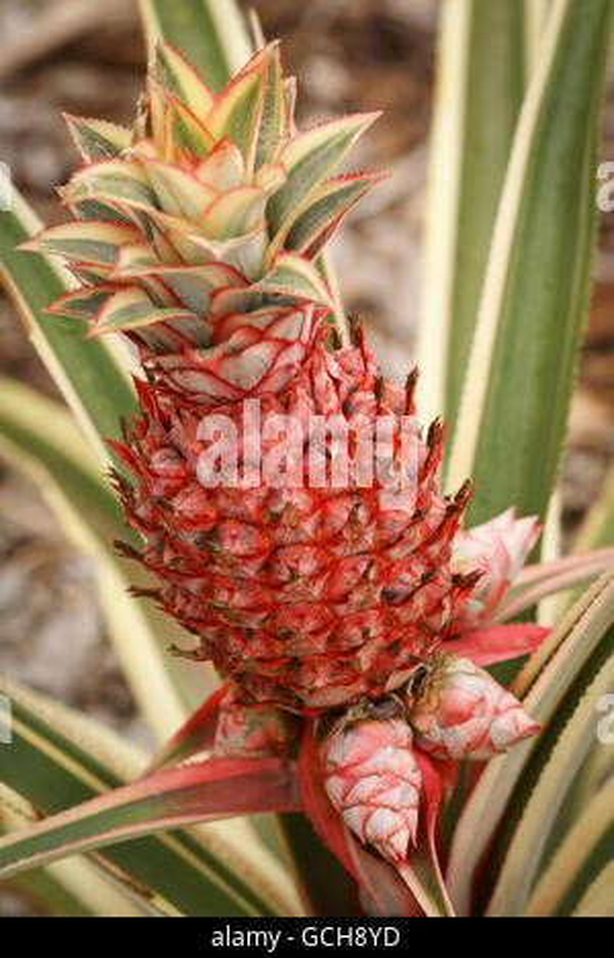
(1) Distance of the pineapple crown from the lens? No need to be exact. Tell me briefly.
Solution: The pineapple crown sits 36 centimetres from the camera.
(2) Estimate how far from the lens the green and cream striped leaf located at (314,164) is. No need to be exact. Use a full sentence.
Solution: The camera is separated from the green and cream striped leaf located at (314,164) by 37 centimetres.
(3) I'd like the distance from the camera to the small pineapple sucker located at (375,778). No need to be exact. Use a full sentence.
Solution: The image puts the small pineapple sucker located at (375,778) at a depth of 40 centimetres.
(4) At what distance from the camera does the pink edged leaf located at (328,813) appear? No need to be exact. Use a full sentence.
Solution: The camera sees the pink edged leaf located at (328,813) at a depth of 42 centimetres.
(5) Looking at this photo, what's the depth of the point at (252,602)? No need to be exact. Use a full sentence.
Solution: Seen from the camera, the point at (252,602) lies at a depth of 39 centimetres.
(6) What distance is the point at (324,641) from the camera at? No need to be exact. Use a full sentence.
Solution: The camera sees the point at (324,641) at a depth of 39 centimetres.
